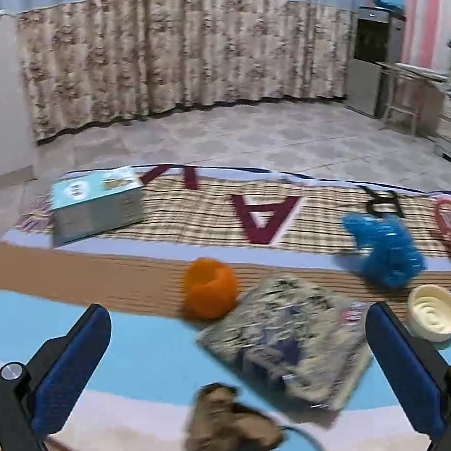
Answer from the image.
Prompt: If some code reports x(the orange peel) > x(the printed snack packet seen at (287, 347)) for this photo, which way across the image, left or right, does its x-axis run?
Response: left

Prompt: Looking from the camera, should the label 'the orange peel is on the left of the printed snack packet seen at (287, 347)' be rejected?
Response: no

